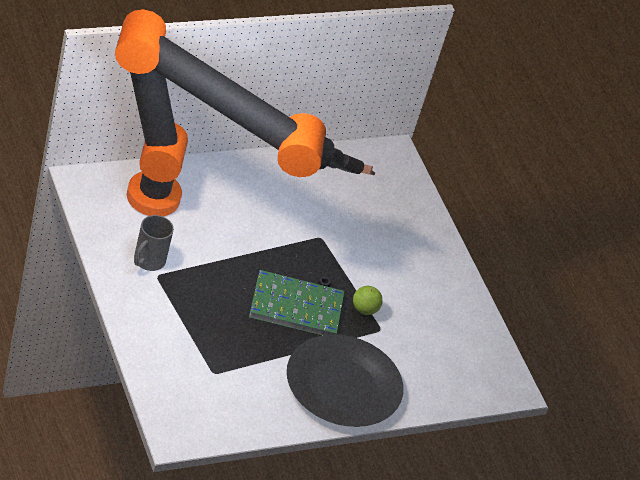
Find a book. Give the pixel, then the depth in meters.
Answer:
(296, 304), 4.990 meters

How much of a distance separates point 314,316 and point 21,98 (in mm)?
1921

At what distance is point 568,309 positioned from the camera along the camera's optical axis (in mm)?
6441

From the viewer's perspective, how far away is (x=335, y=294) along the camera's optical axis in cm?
503.9

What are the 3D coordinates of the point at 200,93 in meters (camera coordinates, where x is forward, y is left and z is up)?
(4.812, 0.265, 0.325)

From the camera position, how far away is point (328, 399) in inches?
190.32

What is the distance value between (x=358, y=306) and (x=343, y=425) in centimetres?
35.2

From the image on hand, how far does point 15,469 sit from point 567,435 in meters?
1.559

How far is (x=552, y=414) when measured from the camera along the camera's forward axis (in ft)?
20.126

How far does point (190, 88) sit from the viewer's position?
15.794 feet

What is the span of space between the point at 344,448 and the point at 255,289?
1.020 m

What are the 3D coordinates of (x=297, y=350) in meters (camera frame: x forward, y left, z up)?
(4.891, 0.051, -0.249)

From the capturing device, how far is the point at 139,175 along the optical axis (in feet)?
16.909

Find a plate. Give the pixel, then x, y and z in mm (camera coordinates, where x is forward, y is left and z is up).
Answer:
(345, 380), at (4884, -57, -316)

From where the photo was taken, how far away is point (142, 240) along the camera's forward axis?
4943 mm

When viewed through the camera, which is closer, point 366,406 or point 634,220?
point 366,406

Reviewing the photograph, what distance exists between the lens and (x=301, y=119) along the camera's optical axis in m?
4.845

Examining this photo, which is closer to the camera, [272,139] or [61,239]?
[272,139]

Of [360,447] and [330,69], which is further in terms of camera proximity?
[360,447]
